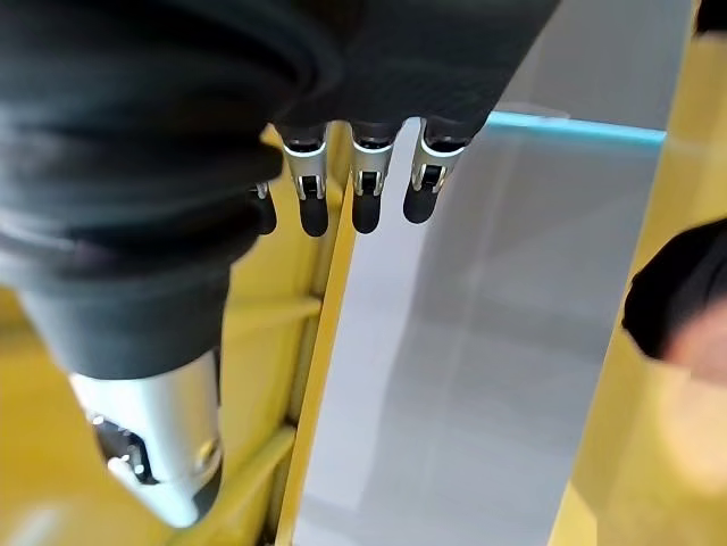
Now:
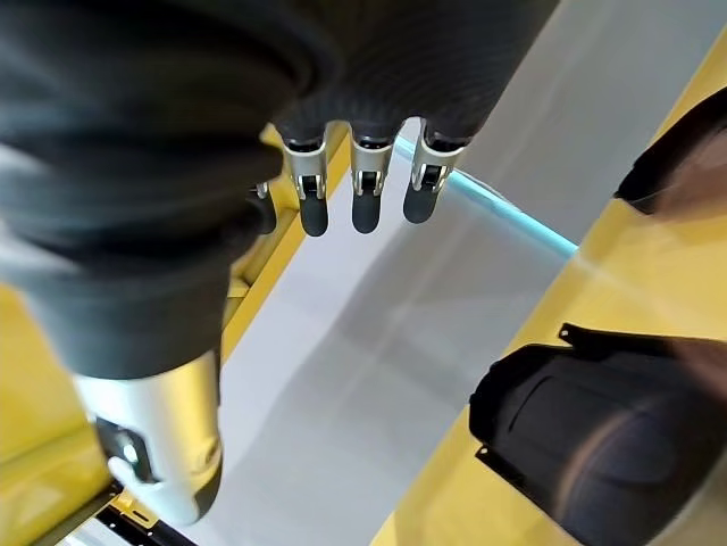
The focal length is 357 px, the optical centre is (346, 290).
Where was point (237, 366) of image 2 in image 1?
[328, 388]
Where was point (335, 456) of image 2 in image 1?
[460, 446]
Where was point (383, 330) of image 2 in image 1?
[462, 300]
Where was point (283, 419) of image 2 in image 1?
[392, 425]
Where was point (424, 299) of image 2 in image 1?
[495, 253]
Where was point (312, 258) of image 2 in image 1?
[362, 255]
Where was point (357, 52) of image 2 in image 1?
on the gripper
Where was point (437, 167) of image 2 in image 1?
on the gripper
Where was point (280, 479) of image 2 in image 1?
[411, 486]
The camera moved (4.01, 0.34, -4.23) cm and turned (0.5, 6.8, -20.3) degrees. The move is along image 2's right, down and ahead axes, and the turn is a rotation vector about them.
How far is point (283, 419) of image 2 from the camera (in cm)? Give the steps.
In image 1: (392, 425)
Lens distortion: small
Corrected for the turn = (392, 425) rotated by (-0.5, -6.8, 20.3) degrees = (300, 429)
Disparity in x = 300 - 283 = 17 px
Pixels from centre = 300 - 346 = -46 px
Depth = (focal length * move right - pixels from centre * move ahead) / disparity = (357 * 4.01 - (-46) * (-4.23)) / 17 = (1431.57 - 194.58) / 17 = 1236.99 / 17 = 72.8 cm
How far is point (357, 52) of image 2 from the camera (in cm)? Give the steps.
In image 1: it moves with the camera, so can't triangulate
Estimated depth ≈ 6.4 cm
